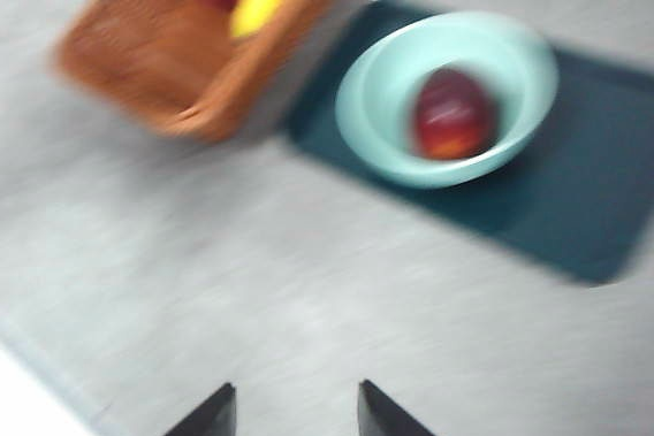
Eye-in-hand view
- Width of the bowl please.
- Roughly 160 mm.
